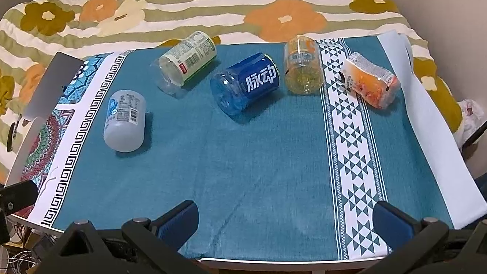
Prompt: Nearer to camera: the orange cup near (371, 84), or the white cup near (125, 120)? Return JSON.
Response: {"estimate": "white cup"}

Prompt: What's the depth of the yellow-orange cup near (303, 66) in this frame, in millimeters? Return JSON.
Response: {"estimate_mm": 385}

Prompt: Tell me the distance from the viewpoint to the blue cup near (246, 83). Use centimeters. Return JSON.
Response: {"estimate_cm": 36.0}

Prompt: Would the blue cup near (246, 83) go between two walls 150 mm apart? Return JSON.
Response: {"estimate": true}

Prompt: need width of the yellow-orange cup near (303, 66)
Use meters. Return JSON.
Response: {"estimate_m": 0.053}

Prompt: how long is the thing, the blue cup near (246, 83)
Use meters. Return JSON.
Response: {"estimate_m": 0.103}

